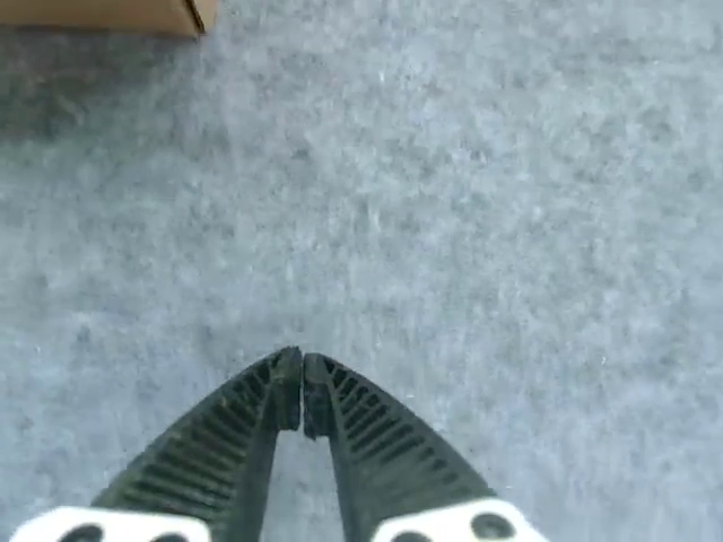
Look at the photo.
<question>i need the depth for the spot at pixel 505,81
Reply in plain English.</question>
<answer>Estimated at 0.160 m.</answer>
<question>Has the spot at pixel 519,146 got more than 0.31 m of space between it and the camera? Yes or no?</question>
<answer>No</answer>
<question>The spot at pixel 102,477 or the spot at pixel 271,101, farther from camera? Reply in plain English.</question>
<answer>The spot at pixel 271,101.</answer>
<question>The spot at pixel 412,263: more than 0.099 m from the lens or not? Yes or no?</question>
<answer>Yes</answer>
<question>Estimate how far from the lens the spot at pixel 318,208 is. Reply in plain English.</question>
<answer>Looks like 0.152 m.</answer>
